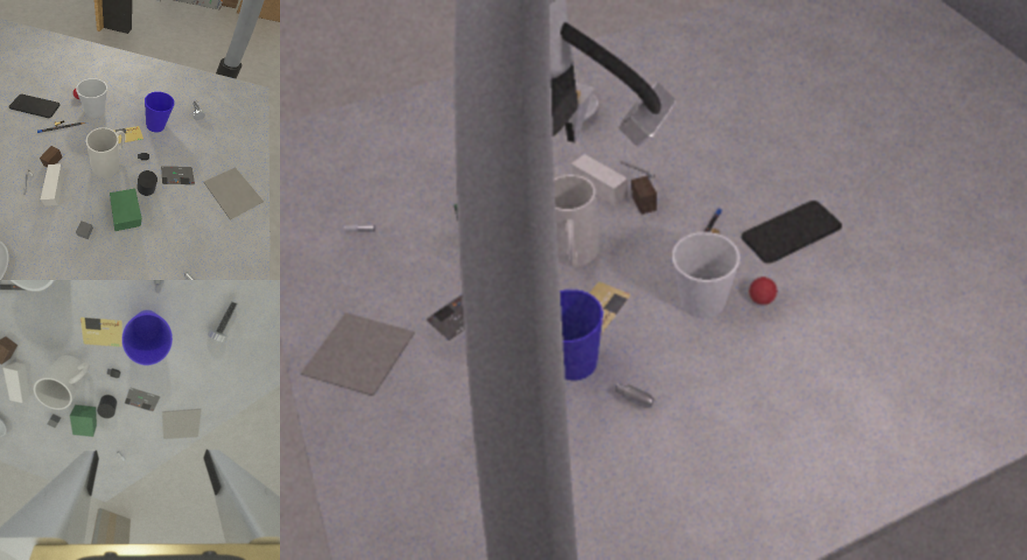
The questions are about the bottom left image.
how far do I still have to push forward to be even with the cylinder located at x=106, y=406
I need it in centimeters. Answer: 30.6cm
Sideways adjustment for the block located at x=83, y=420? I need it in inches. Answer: Left: 6.2in
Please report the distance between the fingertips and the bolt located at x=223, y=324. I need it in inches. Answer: 14.1in
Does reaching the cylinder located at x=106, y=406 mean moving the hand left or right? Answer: Left
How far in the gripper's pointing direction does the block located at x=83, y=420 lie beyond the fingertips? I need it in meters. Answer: 0.300m
